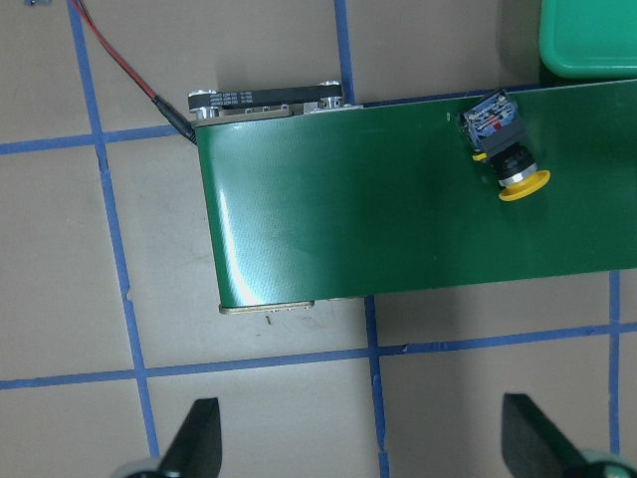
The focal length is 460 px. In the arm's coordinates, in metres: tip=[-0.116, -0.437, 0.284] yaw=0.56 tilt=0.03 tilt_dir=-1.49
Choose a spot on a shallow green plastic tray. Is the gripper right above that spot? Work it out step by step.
Shallow green plastic tray: at (587, 35)
Where the gripper would land: (341, 274)
Gap right in the image ≈ 0.223 m
Gap up in the image ≈ 0.200 m
Image right, in the arm's axes = (cos(yaw), sin(yaw)) = (cos(0.56), sin(0.56)) = (0.847, 0.531)
Image up, in the arm's axes = (-sin(yaw), cos(yaw)) = (-0.531, 0.847)
Move = gap right × image right + gap up × image up = 0.223 × (0.847, 0.531) + 0.200 × (-0.531, 0.847) = (0.083, 0.288) m
New position = tip + move = (-0.116, -0.437) + (0.083, 0.288) = (-0.033, -0.149) m
Distance to move = √(0.083² + 0.288²) = 0.300 m
Lined up (within 0.02 m)? 0.300 ≥ 0.02, so no
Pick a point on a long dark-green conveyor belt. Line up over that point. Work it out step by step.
Long dark-green conveyor belt: at (352, 203)
Where the gripper would land: (341, 274)
Gap right in the image ≈ 0.010 m
Gap up in the image ≈ 0.059 m
Image right, in the arm's axes = (cos(yaw), sin(yaw)) = (cos(0.56), sin(0.56)) = (0.847, 0.531)
Image up, in the arm's axes = (-sin(yaw), cos(yaw)) = (-0.531, 0.847)
Move = gap right × image right + gap up × image up = 0.010 × (0.847, 0.531) + 0.059 × (-0.531, 0.847) = (-0.023, 0.055) m
New position = tip + move = (-0.116, -0.437) + (-0.023, 0.055) = (-0.139, -0.382) m
Distance to move = √((-0.023)² + 0.055²) = 0.060 m
Lined up before the move (within 0.02 m)? 0.060 ≥ 0.02, so no
